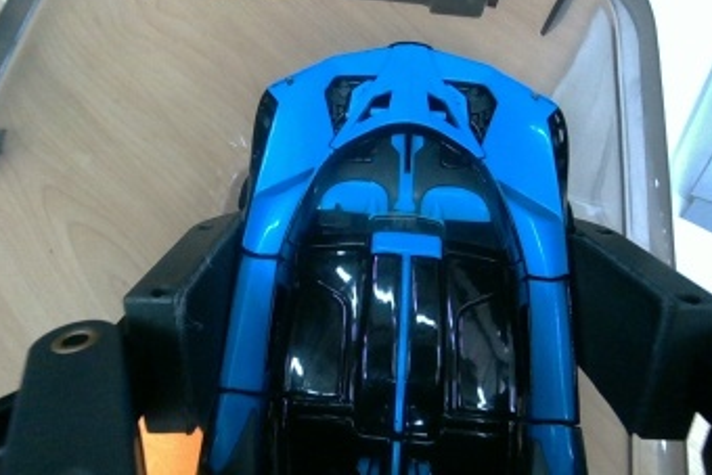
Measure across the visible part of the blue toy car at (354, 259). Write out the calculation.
Actual size: about 5.7 cm
Edge pixels: (239, 259), (566, 259)
Size in the image = 566 - 239 = 327 px
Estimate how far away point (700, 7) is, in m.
0.26
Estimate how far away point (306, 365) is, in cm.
7.5
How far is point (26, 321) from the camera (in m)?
0.22
